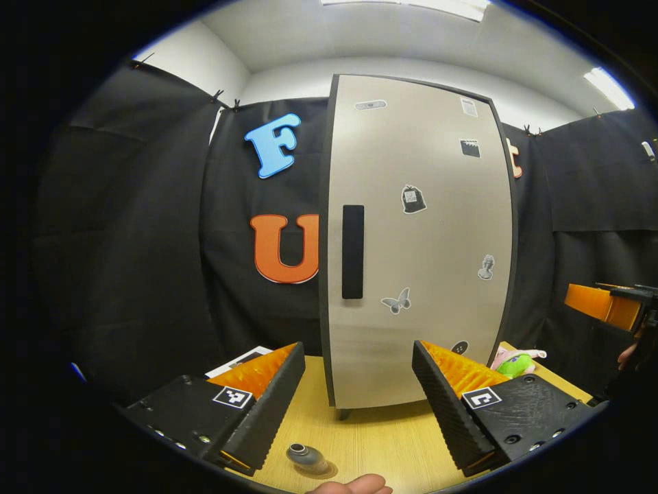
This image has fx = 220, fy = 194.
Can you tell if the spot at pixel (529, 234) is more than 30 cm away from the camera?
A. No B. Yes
B. Yes
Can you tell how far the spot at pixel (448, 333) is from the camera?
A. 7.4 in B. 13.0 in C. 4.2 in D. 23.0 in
B. 13.0 in
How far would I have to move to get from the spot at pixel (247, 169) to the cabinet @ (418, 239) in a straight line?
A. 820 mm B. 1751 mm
A. 820 mm
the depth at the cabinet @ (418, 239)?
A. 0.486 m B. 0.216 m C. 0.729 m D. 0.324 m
D. 0.324 m
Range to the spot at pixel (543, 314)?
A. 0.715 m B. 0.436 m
A. 0.715 m
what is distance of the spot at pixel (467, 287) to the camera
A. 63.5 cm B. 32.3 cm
B. 32.3 cm
